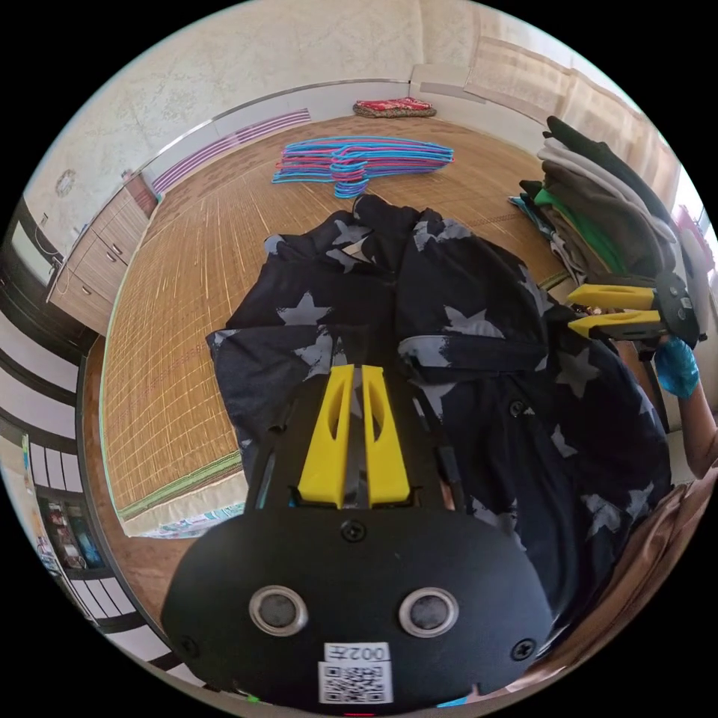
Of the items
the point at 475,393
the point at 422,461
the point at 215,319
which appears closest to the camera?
the point at 422,461

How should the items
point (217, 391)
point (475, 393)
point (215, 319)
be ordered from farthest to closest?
point (215, 319), point (217, 391), point (475, 393)

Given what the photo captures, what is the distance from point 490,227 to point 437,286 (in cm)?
27.2

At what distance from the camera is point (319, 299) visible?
297mm

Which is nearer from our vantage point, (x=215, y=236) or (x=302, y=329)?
(x=302, y=329)

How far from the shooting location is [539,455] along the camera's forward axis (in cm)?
18.7

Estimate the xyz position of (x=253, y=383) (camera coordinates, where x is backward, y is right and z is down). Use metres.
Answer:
(-0.254, -0.142, 0.023)

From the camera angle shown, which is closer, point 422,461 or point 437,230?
point 422,461

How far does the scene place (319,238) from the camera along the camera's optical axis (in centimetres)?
33.9

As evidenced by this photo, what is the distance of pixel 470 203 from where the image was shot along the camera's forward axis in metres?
0.40

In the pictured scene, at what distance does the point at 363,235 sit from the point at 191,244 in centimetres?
54.0

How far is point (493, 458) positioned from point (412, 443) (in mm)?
189

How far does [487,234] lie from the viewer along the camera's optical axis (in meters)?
0.35

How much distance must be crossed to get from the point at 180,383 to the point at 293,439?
13.94 inches

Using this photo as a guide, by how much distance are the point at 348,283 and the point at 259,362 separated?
169mm

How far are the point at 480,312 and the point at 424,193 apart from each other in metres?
0.39

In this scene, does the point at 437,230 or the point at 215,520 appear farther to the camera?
the point at 437,230

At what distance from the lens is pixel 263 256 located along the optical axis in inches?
14.40

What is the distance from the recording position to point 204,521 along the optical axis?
0.23 metres

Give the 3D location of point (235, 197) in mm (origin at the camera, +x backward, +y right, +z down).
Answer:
(-528, -452, -604)

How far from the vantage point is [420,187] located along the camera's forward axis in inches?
16.97

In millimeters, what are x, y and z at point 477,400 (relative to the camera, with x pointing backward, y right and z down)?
(-223, 136, 41)

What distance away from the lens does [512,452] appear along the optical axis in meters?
0.19
